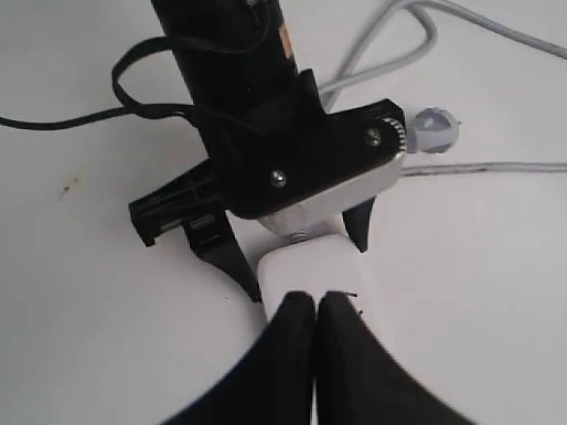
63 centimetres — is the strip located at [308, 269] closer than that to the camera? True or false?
True.

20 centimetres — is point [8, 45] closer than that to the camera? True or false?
False.

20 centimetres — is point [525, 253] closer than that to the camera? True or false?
False.

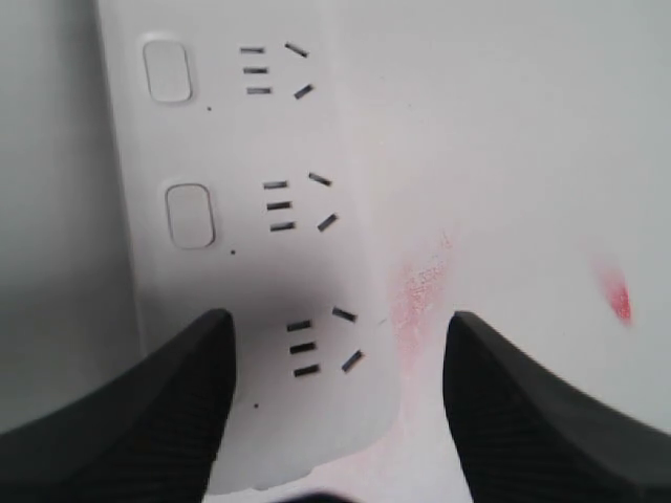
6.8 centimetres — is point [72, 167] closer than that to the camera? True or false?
False.

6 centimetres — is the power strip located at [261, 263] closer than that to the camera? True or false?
False.

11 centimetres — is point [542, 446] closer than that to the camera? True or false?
True.

